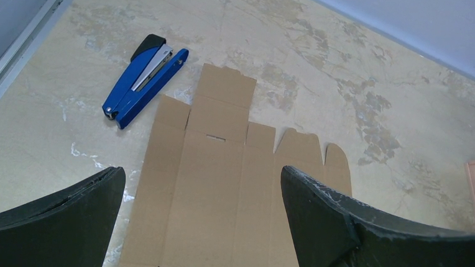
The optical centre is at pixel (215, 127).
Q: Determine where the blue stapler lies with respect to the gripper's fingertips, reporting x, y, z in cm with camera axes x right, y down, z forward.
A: (-8.2, -10.7, 23.1)
